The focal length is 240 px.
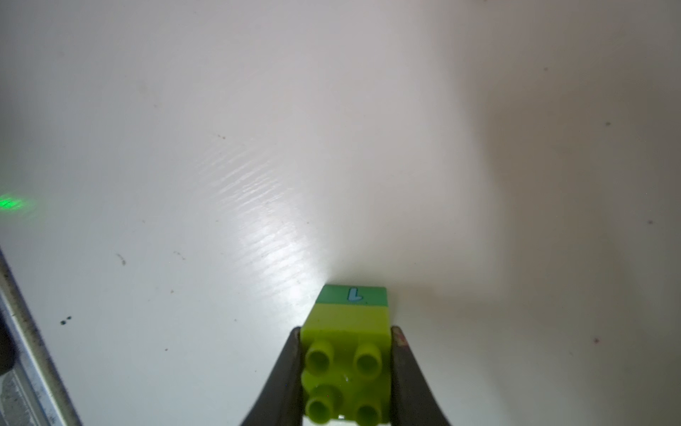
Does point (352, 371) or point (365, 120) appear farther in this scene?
point (365, 120)

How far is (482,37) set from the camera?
102 millimetres

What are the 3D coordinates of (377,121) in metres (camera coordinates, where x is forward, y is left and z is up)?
(0.108, -0.014, 0.037)

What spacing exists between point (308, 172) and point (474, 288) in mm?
92

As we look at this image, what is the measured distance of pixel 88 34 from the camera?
0.116 m

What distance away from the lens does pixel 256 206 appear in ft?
0.379

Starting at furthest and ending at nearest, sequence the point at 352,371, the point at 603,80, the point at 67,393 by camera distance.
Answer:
the point at 67,393 → the point at 603,80 → the point at 352,371

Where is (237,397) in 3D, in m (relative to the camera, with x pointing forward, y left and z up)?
(0.125, 0.057, -0.092)

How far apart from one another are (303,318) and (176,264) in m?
0.070

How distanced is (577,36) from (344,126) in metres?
0.102

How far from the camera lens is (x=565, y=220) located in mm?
105

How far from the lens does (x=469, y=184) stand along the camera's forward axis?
0.351 ft

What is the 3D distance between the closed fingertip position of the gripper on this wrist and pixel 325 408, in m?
0.023

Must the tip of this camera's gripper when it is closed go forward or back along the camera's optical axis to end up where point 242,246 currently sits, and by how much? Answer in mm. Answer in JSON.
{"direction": "forward", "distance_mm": 23}

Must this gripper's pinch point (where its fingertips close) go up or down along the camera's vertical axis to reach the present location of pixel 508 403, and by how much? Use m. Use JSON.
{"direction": "down", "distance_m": 0.036}

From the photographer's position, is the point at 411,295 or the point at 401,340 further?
the point at 411,295

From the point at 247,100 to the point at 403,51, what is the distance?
0.242ft

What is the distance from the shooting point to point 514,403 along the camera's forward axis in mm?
113

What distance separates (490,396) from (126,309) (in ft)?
0.620

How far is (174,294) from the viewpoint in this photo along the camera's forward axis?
0.404 ft

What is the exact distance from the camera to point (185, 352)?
12.6 cm

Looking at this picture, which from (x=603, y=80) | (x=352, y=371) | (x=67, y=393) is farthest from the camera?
(x=67, y=393)

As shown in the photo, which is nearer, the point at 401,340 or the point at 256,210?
the point at 401,340

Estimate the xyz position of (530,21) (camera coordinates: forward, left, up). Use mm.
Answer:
(100, -77, 73)

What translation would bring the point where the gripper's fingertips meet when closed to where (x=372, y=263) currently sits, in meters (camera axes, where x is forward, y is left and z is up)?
(0.018, -0.012, 0.027)

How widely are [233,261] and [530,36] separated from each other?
16.4 centimetres

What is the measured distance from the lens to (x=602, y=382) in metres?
0.109
